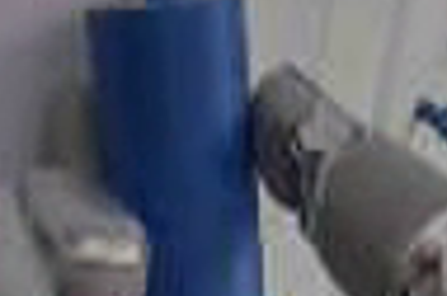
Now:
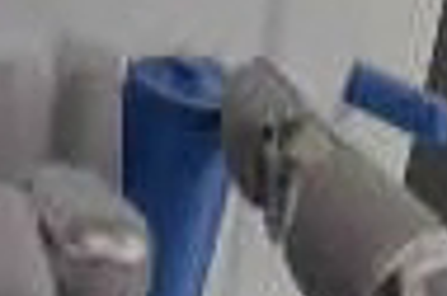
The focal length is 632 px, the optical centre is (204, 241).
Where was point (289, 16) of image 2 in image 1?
out of view
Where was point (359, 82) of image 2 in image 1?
out of view
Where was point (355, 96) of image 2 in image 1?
out of view
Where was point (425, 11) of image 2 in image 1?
out of view
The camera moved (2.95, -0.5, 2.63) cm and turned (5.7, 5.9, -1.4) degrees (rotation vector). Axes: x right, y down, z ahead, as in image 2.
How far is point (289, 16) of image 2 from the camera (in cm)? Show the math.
Same point in image 1: out of view, so can't triangulate
Depth ≈ 20.5 cm
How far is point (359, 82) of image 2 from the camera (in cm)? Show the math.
Same point in image 1: out of view, so can't triangulate
Depth ≈ 24.0 cm
